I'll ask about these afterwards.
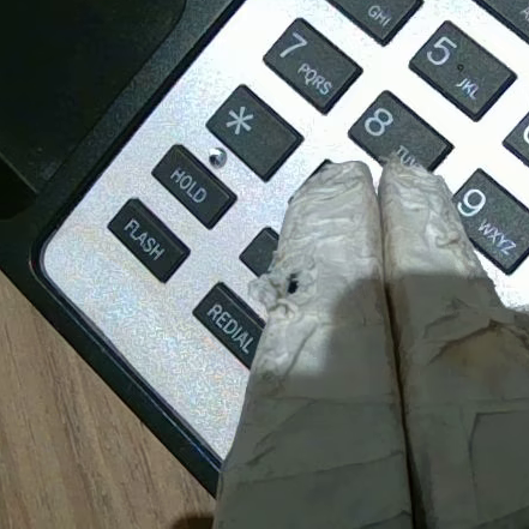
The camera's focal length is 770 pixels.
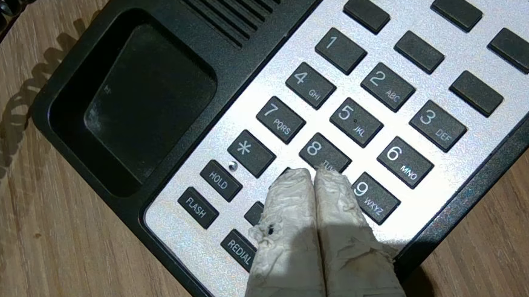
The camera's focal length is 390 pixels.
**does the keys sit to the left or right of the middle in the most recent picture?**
Right.

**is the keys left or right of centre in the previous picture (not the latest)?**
Right.

